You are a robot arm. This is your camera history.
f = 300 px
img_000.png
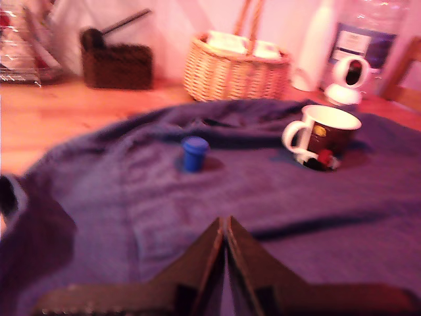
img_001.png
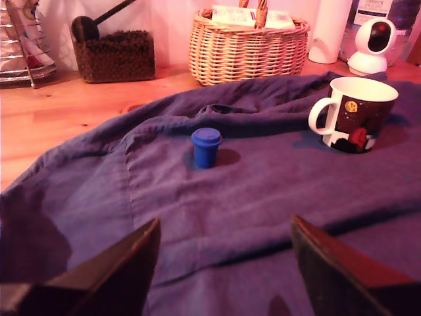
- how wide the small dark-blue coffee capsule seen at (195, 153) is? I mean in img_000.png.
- It's about 3.0 centimeters across.
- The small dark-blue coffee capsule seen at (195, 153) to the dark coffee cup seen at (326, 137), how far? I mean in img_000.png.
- Somewhere around 19.6 centimeters.
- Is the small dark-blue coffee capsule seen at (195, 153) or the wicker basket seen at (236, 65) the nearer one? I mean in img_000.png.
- The small dark-blue coffee capsule, I think.
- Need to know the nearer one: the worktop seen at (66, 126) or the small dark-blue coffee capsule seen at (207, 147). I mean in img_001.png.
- The small dark-blue coffee capsule is in front.
